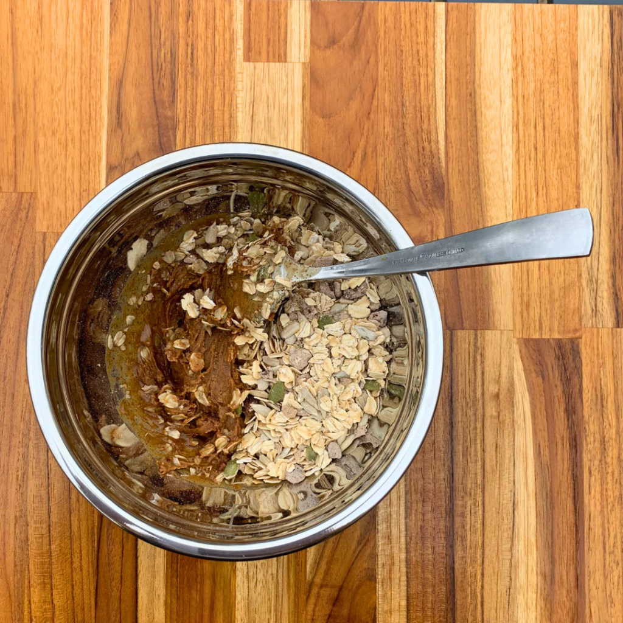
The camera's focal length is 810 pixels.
Query: Let me know the depth of the metal spoon. Use mm. Format: JSON
Result: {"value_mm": 374}
